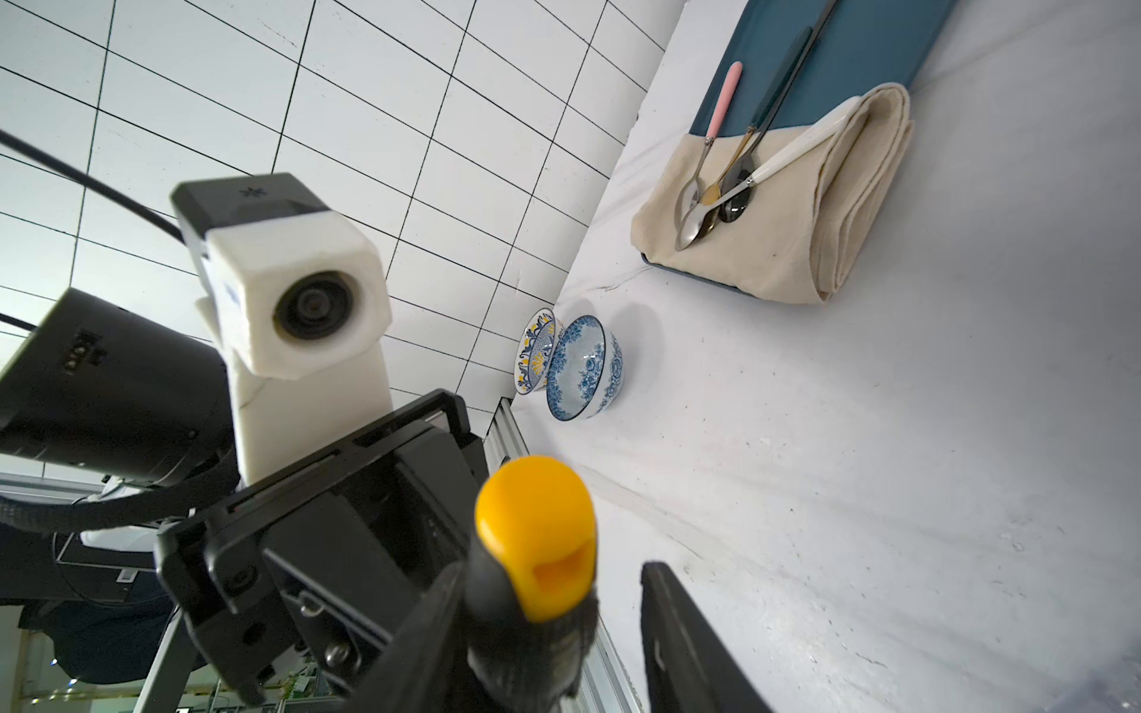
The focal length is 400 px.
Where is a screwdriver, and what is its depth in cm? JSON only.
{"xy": [529, 590], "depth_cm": 6.8}
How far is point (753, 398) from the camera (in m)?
0.319
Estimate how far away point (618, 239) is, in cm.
59.0
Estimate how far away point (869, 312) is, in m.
0.263
